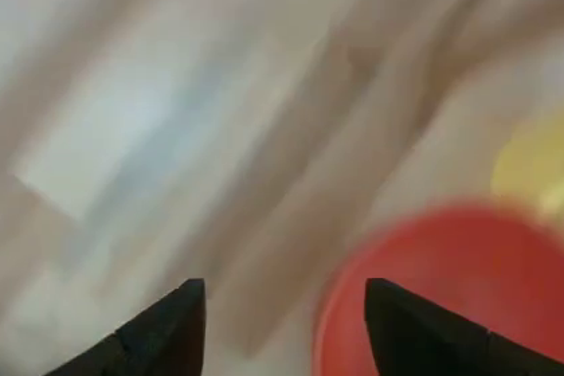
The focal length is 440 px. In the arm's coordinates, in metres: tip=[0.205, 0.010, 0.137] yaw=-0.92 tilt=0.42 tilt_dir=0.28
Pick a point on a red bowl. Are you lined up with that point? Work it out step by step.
Red bowl: pixel (472, 266)
Where the gripper would land: (227, 266)
Gap right in the image ≈ 0.142 m
Gap up in the image ≈ -0.001 m
Image right, in the arm's axes = (cos(yaw), sin(yaw)) = (cos(-0.92), sin(-0.92)) = (0.606, -0.796)
Image up, in the arm's axes = (-sin(yaw), cos(yaw)) = (0.796, 0.606)
Move = gap right × image right + gap up × image up = 0.142 × (0.606, -0.796) + (-0.001) × (0.796, 0.606) = (0.085, -0.114) m
New position = tip + move = (0.205, 0.010) + (0.085, -0.114) = (0.290, -0.104) m
Length of the move = √(0.085² + (-0.114)²) = 0.142 m
Lined up (within 0.02 m)? 0.142 ≥ 0.02, so no
